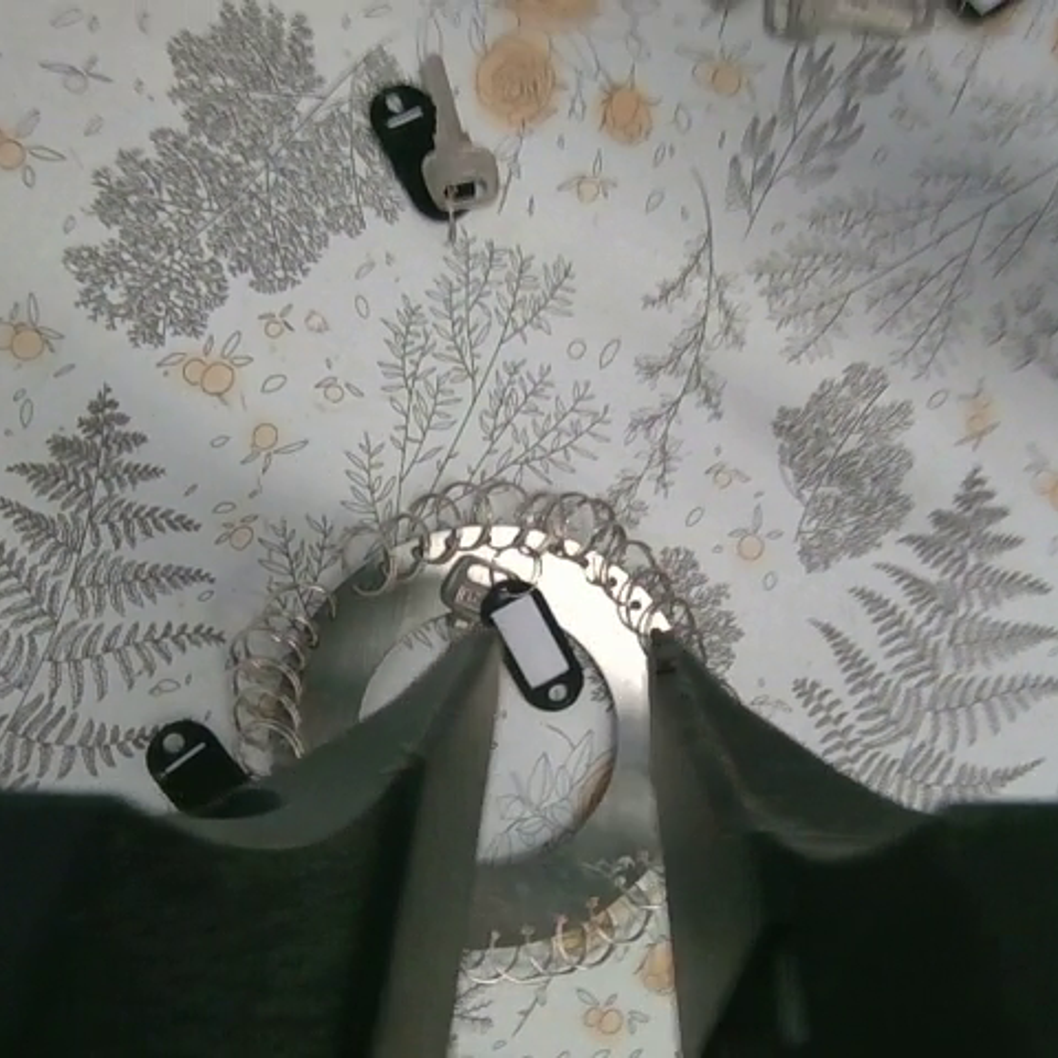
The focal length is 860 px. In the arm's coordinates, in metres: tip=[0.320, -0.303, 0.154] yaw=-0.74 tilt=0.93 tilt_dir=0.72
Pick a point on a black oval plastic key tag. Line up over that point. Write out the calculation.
Black oval plastic key tag: at (541, 660)
Where the gripper would land: (509, 617)
Offset right in the picture ≈ 0.011 m
Offset up in the picture ≈ -0.015 m
Picture right, in the arm's axes = (cos(yaw), sin(yaw)) = (cos(-0.74), sin(-0.74)) = (0.738, -0.674)
Picture up, in the arm's axes = (-sin(yaw), cos(yaw)) = (0.674, 0.738)
Move = offset right · picture right + offset up · picture up = 0.011 · (0.738, -0.674) + (-0.015) · (0.674, 0.738) = (-0.002, -0.018) m
Goal = tip + move = (0.320, -0.303) + (-0.002, -0.018) = (0.318, -0.321) m
Distance to move = √((-0.002)² + (-0.018)²) = 0.018 m
Already lined up (within 0.02 m)? 0.018 < 0.02, so yes
